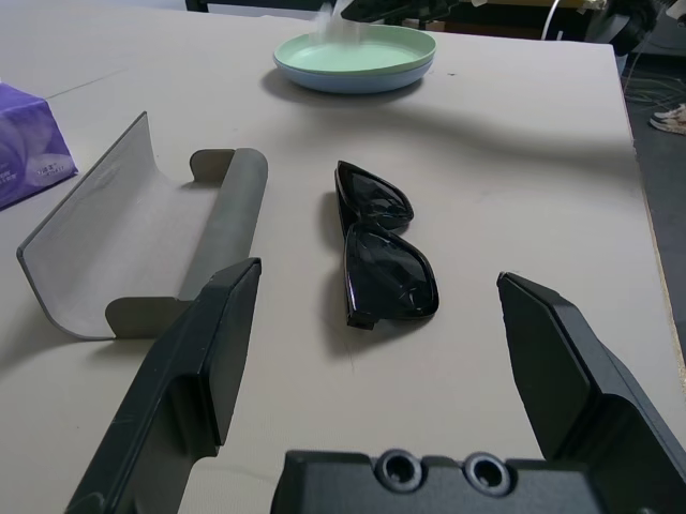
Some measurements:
which one closer to camera, the spot at (343, 111) or the black sunglasses at (383, 258)?
The black sunglasses at (383, 258), by the look of it.
The pale blue plate at (322, 79) — depth?
That's 44.5 centimeters.
Would the spot at (642, 373) be more than 30 centimeters from the camera in this shot?
No
Let me know the depth of the spot at (166, 237).
Close to 27.6 centimeters.
Need depth of the spot at (647, 262) from the camera.
About 25.6 centimeters.
How far away does the spot at (355, 378) sit from the point where this was shot?
The spot at (355, 378) sits about 19.9 centimeters away.
